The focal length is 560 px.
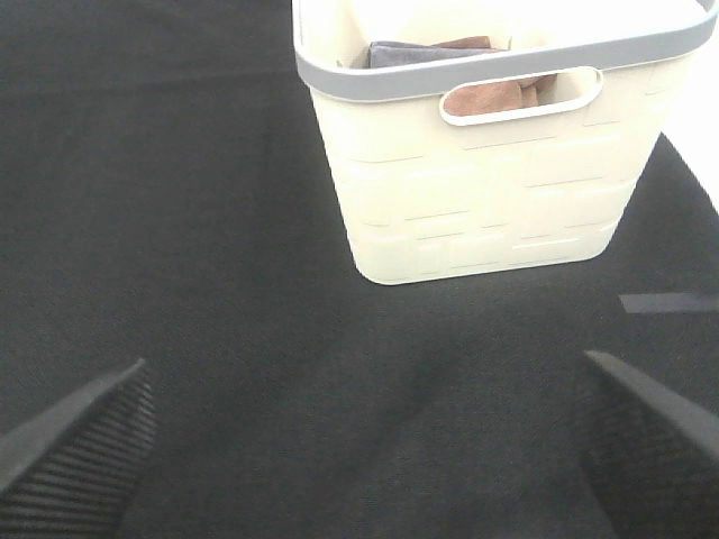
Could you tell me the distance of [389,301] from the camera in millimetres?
424

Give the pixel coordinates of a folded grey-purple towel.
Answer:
(410,52)

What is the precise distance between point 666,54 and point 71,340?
1.376ft

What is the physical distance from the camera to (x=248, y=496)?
13.33 inches

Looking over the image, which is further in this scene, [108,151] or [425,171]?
[108,151]

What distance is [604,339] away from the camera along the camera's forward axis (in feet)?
1.287

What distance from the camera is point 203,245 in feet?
1.557

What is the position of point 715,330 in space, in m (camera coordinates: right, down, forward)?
(0.246, 0.056, 0.393)

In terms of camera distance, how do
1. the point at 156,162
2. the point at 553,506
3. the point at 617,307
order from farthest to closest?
1. the point at 156,162
2. the point at 617,307
3. the point at 553,506

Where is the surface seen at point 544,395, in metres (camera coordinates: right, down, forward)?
(0.120, 0.095, 0.368)

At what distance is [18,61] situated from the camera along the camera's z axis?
0.675 m

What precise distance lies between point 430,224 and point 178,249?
22.9 cm

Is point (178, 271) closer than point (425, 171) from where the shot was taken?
No

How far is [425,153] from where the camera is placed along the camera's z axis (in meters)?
0.302

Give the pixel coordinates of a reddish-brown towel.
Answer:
(500,93)

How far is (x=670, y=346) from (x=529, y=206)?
14.4 cm

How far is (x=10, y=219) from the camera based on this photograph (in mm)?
500

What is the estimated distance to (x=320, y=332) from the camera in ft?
1.347

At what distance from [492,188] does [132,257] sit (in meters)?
0.305
